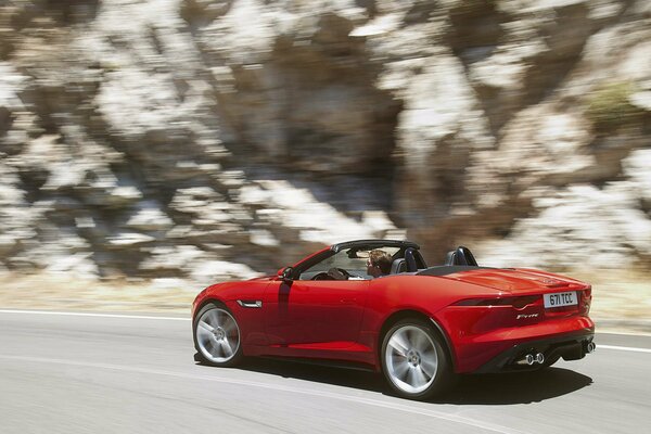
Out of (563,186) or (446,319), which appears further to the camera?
(563,186)

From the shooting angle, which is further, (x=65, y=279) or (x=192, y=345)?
(x=65, y=279)

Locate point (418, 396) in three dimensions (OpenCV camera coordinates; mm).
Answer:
(664, 1285, 5117)

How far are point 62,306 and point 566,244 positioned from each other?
842 centimetres

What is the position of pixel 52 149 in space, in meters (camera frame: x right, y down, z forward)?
(-6.07, -1.51, 15.92)

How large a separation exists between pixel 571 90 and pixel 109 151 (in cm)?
934

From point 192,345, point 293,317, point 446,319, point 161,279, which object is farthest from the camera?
point 161,279

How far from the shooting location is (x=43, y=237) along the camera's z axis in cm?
1546

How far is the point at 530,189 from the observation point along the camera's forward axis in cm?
1133

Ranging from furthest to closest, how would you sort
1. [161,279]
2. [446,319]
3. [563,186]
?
[161,279] → [563,186] → [446,319]

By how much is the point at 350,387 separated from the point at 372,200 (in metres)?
8.05

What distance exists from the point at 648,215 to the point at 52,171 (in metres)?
11.9

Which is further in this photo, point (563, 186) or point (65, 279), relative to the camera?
point (65, 279)

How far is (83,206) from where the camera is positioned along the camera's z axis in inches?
599

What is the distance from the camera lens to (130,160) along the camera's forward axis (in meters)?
15.2

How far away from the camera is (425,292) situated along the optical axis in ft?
16.8

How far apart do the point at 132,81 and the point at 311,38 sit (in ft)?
14.2

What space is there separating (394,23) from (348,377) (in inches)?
335

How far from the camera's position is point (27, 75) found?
16.4 metres

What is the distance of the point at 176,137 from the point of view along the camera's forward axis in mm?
14648

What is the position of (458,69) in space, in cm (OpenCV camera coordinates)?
(231, -255, 1241)

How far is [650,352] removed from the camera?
680 centimetres

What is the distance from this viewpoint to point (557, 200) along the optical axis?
36.2 ft
